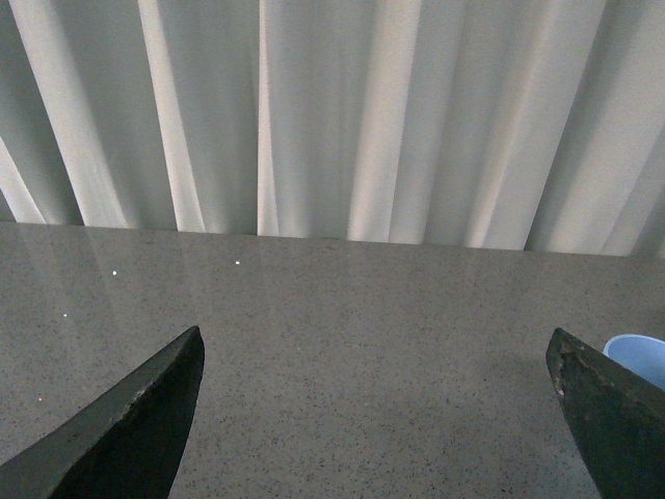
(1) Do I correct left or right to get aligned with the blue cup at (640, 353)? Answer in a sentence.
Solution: The side of the gripper that the blue cup at (640, 353) is on is the right.
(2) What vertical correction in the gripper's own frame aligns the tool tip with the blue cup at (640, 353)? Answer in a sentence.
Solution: In the gripper's frame, the vertical correction needed to align with the blue cup at (640, 353) is 18cm down.
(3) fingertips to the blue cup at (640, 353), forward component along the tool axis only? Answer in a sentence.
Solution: The along-axis distance from the fingertips to the blue cup at (640, 353) works out to 19cm.
